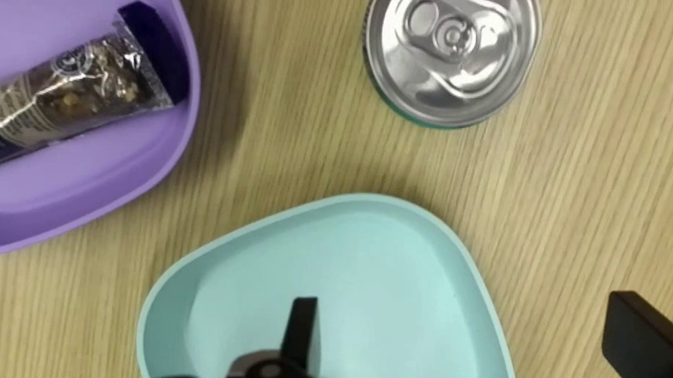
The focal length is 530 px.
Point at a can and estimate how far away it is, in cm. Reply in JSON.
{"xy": [450, 48], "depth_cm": 16.6}
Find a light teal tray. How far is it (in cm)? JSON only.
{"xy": [356, 249], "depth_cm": 29.0}
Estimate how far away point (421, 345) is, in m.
0.308
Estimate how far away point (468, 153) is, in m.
0.278
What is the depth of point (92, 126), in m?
0.254
